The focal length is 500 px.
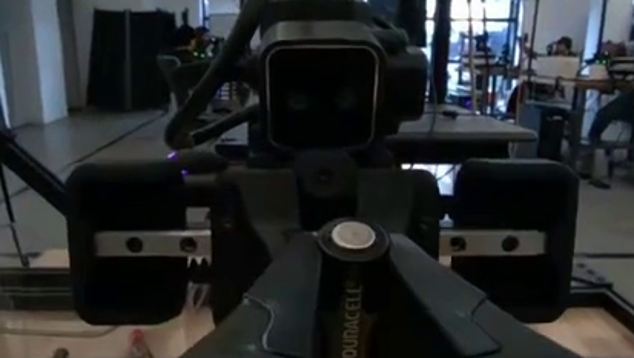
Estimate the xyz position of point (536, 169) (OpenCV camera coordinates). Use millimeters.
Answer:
(78, -3, 182)

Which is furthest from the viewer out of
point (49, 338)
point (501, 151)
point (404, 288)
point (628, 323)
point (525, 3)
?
point (525, 3)

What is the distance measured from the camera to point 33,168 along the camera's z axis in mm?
515

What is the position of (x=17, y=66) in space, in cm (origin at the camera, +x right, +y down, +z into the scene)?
(-321.3, -120.0, 517.3)

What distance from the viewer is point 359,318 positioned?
0.100m

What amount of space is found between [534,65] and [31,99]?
17.019ft

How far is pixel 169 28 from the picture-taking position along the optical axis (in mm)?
5340

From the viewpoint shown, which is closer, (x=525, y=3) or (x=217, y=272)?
(x=217, y=272)

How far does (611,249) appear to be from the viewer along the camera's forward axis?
2.927 m

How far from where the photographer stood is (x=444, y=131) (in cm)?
91.0

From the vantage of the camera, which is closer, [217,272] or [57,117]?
[217,272]

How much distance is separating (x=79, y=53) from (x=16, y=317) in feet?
18.429

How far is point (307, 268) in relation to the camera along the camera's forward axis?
8.8 centimetres

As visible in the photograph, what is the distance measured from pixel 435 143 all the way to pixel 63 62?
5598mm

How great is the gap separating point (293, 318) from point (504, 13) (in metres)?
5.621

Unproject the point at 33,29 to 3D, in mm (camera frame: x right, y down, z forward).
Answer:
(-3008, -1574, 5106)

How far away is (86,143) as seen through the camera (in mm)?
4635

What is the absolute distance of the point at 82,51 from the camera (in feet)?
17.713

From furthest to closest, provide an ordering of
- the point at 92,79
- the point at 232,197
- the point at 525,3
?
the point at 92,79 → the point at 525,3 → the point at 232,197

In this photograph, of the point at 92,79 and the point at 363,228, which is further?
the point at 92,79

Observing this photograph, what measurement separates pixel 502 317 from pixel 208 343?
40 mm

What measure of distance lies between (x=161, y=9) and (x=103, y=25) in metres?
0.665

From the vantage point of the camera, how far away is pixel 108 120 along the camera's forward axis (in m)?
5.463
